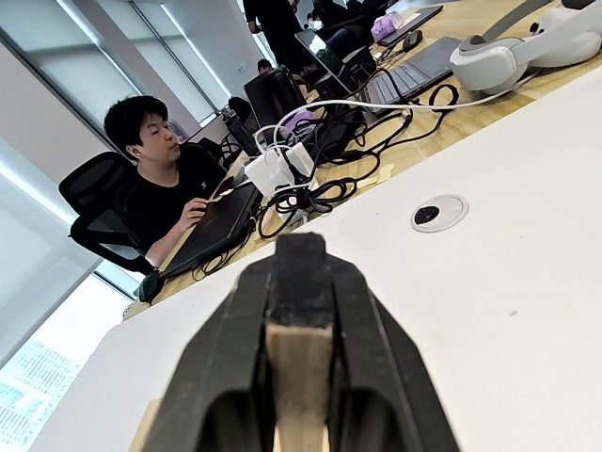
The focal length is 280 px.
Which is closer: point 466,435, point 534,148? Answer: Pretty sure it's point 466,435.
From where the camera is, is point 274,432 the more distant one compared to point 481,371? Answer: no
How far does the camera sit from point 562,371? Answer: Maybe 15.6 centimetres.
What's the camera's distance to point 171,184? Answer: Approximately 111.8 centimetres.
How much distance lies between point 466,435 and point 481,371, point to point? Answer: It comes to 3.9 centimetres.
